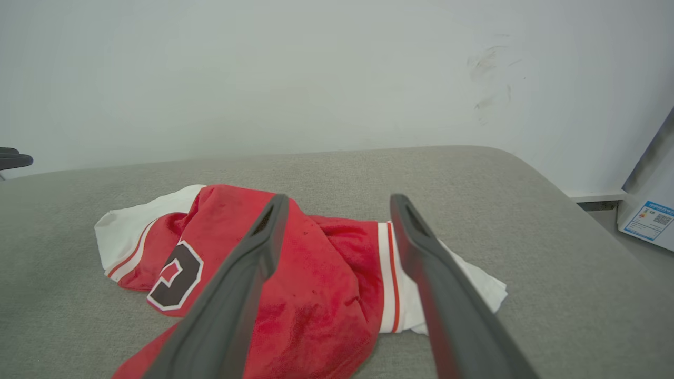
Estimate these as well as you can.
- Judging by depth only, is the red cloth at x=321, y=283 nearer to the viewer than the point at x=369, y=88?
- Yes.
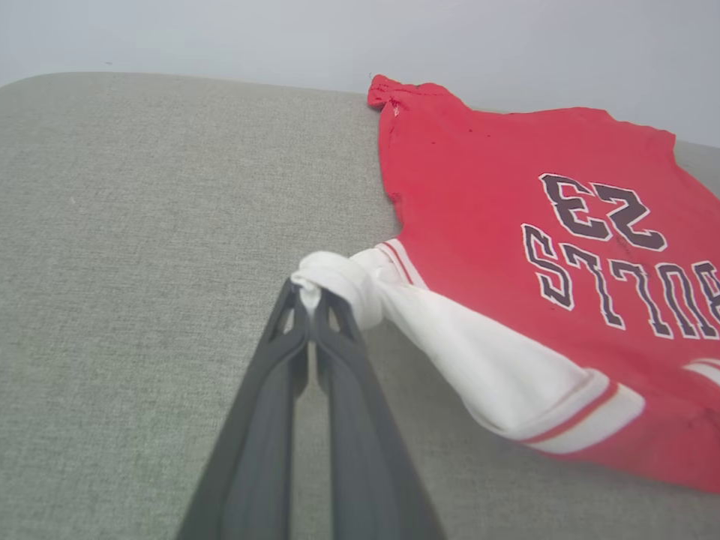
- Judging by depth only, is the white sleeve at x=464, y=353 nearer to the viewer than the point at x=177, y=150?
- Yes.
